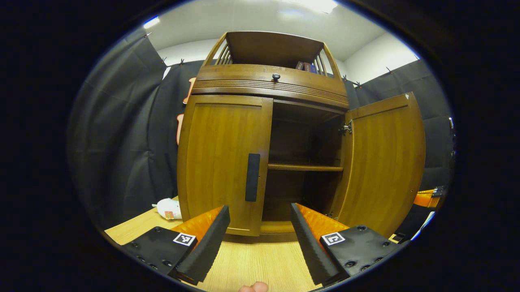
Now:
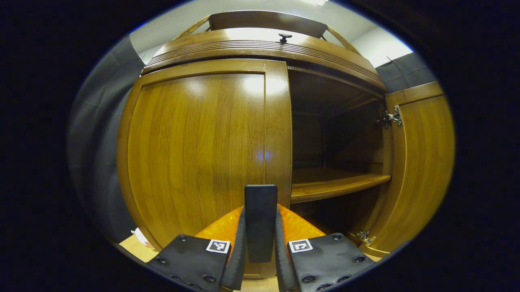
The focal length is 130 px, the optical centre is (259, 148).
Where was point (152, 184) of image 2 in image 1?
[203, 155]
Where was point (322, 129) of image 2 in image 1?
[310, 134]
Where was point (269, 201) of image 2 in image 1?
[256, 161]
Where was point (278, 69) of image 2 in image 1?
[268, 104]
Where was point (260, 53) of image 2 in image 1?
[261, 94]
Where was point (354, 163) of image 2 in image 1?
[325, 159]
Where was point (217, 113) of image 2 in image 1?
[239, 125]
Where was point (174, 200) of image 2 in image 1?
[214, 163]
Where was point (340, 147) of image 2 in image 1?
[319, 147]
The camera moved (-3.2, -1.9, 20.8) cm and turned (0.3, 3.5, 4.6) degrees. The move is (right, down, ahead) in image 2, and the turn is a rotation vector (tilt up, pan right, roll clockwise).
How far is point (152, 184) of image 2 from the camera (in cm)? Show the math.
In image 1: (203, 155)
Lens distortion: too large to triangulate
Depth by eye: about 12.8 cm
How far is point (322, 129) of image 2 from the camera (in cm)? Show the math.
In image 1: (310, 134)
Lens distortion: too large to triangulate
Depth by eye: about 51.5 cm
